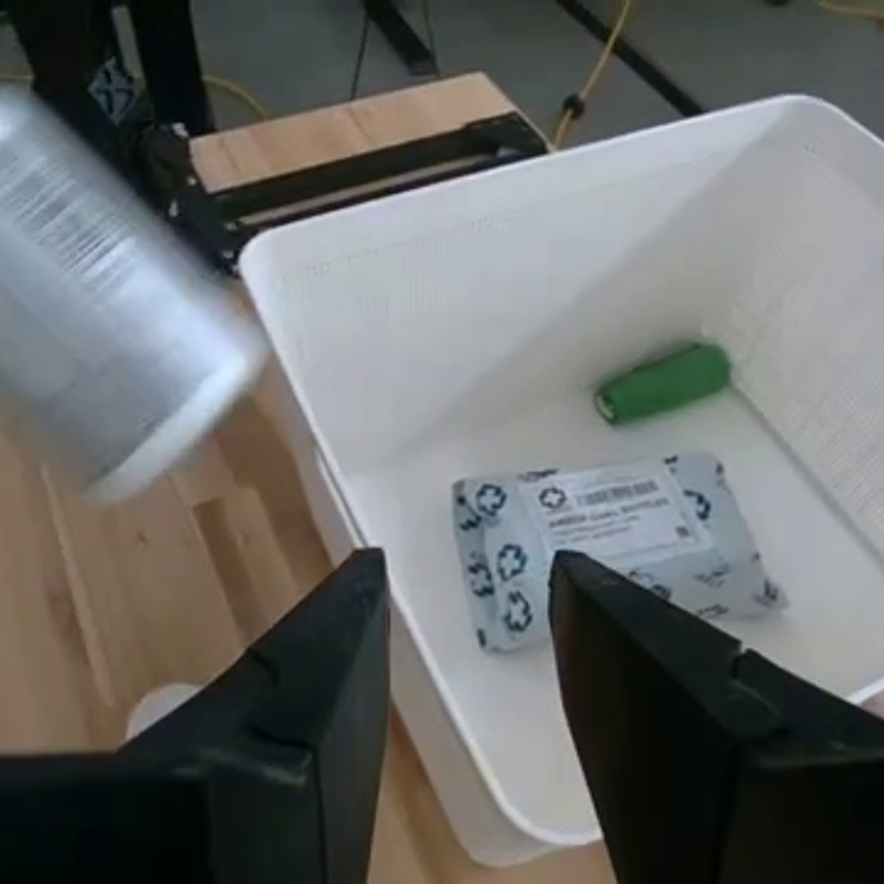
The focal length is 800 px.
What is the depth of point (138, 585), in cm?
51.1
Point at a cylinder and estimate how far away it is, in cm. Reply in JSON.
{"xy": [664, 384], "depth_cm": 58.8}
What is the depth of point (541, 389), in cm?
58.2
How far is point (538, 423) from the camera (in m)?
0.59
